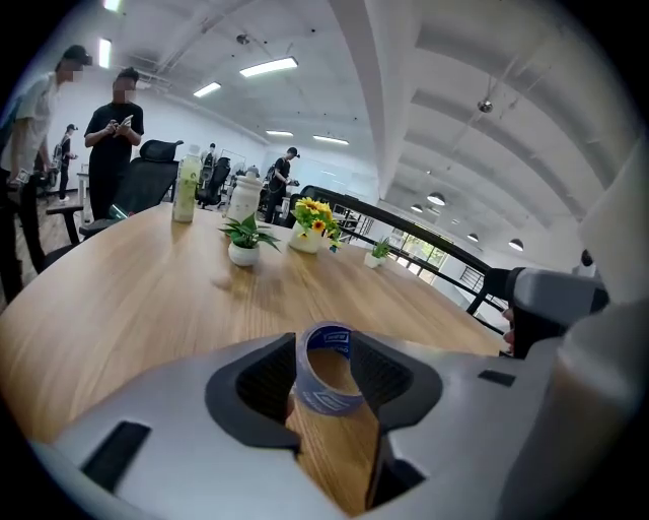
**Locate the roll and estimate the distance from the camera (cm).**
(327, 368), 16cm

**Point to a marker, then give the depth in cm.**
There isn't a marker in this view.

